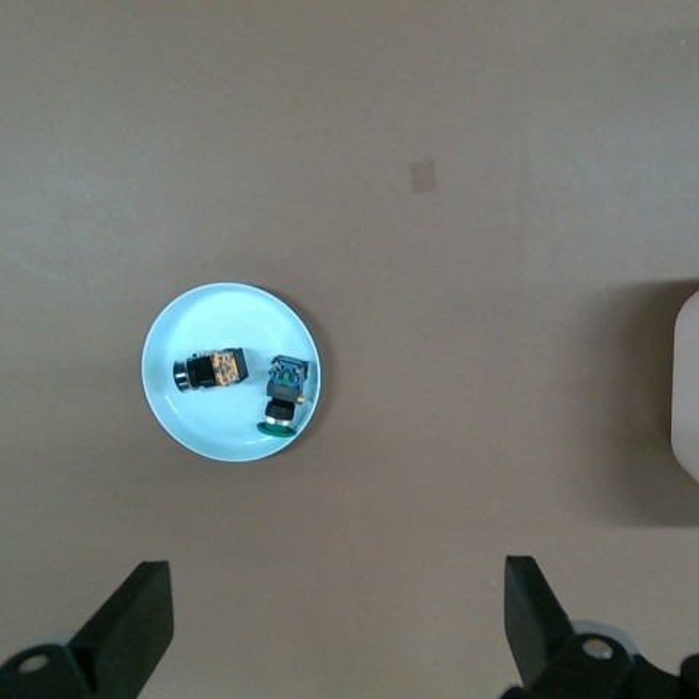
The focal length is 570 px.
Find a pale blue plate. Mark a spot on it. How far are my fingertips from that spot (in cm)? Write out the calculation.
Where the fingertips would meet: at (341, 569), depth ≈ 16.4 cm
Pale blue plate: at (216, 316), depth ≈ 58.2 cm
Ahead = object depth − fingertip depth = 58.2 − 16.4 = 41.8 cm
Right of the fingertips ≈ -15.6 cm
Down from the fingertips ≈ -10.3 cm
Distance = √(ahead² + right² + down²) = √(41.8² + (-15.6)² + (-10.3)²) = 45.8 cm
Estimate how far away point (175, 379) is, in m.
0.561
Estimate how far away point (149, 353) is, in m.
0.581
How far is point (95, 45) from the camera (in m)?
0.549
